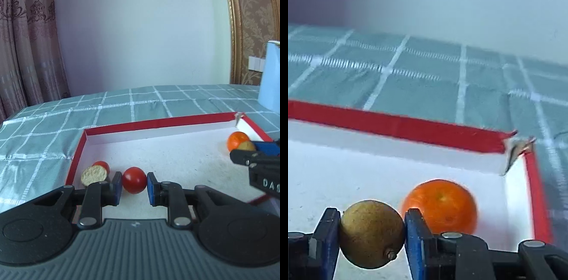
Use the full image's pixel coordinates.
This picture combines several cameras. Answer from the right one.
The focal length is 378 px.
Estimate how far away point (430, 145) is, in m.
0.285
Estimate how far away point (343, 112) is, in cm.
29.2
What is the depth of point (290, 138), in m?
0.305
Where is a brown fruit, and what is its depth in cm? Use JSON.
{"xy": [372, 240], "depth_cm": 12.1}
